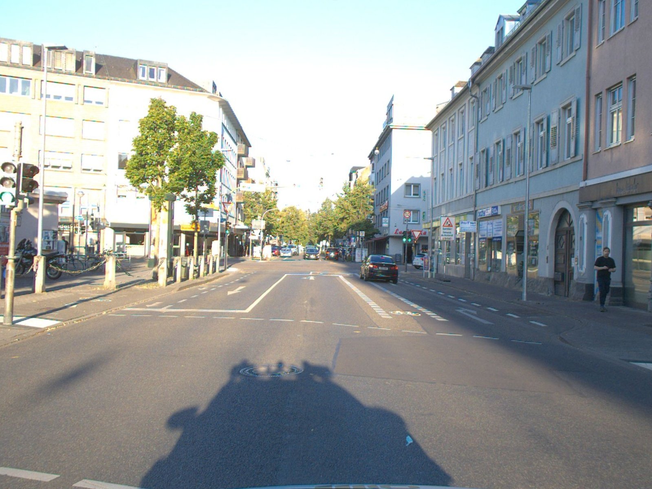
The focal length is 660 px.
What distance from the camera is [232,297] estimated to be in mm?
20349

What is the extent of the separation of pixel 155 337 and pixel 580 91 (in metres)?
18.6

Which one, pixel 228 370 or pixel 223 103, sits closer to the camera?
pixel 228 370

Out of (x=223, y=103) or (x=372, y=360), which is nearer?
(x=372, y=360)

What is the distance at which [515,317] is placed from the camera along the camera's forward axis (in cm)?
1744

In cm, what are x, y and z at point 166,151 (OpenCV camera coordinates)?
(-655, -362, 2703)

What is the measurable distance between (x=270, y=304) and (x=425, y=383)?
10.7 m

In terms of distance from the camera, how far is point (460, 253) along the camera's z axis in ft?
137

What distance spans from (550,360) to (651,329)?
19.4ft

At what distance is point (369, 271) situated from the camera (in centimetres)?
3486

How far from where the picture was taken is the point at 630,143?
19.8 meters

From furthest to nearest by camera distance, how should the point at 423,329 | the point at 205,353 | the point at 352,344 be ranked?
the point at 423,329
the point at 352,344
the point at 205,353

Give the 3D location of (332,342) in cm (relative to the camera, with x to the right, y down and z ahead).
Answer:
(11, 150, 1054)

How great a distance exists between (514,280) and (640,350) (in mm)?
19377

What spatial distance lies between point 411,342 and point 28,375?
572 centimetres

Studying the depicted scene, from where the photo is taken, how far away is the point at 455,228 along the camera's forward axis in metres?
35.5

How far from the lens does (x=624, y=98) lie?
20.2 m

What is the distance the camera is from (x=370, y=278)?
35208mm

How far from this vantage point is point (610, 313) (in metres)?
17.7

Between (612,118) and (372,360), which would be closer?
(372,360)

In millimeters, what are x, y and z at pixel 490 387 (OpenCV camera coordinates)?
(1874, 1552, 7496)

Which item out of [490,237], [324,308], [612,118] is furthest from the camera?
[490,237]

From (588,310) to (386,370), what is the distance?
40.9 ft
